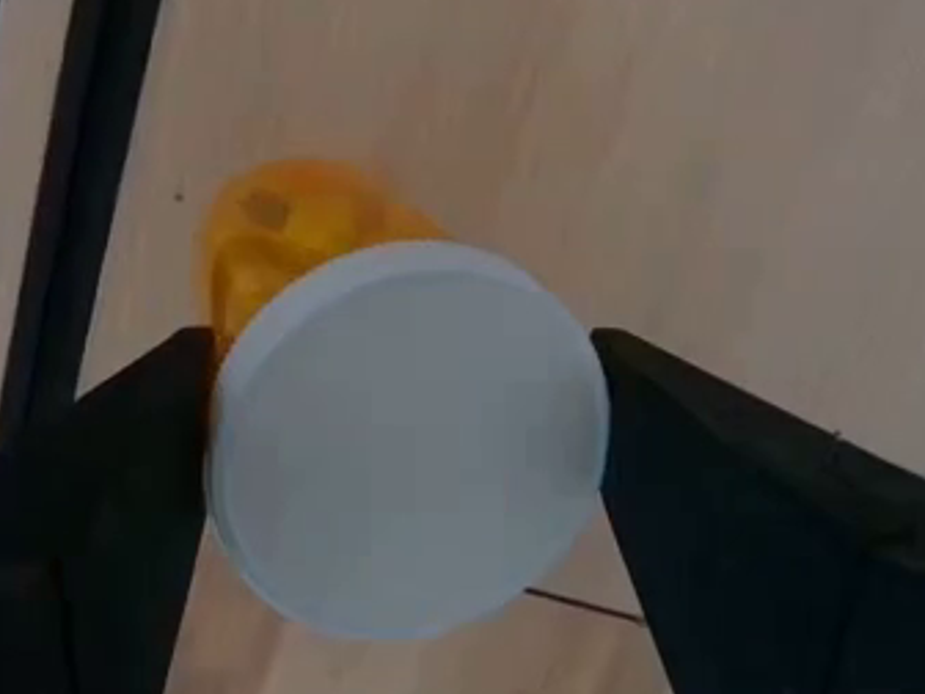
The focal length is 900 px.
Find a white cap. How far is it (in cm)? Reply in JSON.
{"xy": [411, 433], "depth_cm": 9.0}
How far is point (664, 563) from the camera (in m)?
0.086
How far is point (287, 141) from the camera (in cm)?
16.3
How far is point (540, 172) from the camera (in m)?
0.163
